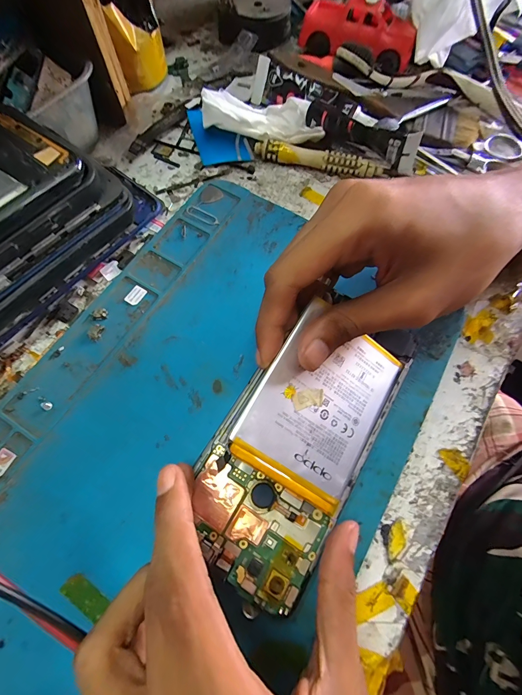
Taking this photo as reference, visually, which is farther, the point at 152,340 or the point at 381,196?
the point at 152,340

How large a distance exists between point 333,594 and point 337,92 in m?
0.321

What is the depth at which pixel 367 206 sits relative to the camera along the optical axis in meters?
0.115

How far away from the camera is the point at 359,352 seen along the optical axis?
0.164m

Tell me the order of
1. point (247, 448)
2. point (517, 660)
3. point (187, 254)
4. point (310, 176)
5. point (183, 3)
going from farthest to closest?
point (183, 3) > point (517, 660) > point (310, 176) > point (187, 254) > point (247, 448)

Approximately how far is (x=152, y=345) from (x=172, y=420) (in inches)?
1.81

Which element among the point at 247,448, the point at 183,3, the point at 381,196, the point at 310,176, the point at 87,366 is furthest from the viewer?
the point at 183,3

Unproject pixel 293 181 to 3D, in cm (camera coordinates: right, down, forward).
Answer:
(2.4, -12.4, 23.5)

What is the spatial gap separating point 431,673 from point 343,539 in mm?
336

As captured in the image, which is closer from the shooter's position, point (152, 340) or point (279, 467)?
point (279, 467)

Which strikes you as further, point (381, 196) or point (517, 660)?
point (517, 660)

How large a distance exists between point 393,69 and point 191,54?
7.03 inches

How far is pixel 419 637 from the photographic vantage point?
0.331 metres

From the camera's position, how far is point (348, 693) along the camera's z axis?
0.371 ft

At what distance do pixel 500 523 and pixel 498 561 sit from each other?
3.8 cm

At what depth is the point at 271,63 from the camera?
0.244 metres

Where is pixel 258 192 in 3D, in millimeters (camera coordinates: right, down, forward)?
(-2, -113, 230)

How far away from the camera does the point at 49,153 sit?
5.95 inches

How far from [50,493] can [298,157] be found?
261 mm

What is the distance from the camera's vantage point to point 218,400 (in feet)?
0.579

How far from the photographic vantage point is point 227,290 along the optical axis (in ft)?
0.654

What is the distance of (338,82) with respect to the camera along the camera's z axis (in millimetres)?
247

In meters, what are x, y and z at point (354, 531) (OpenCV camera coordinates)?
(0.042, 0.083, 0.143)
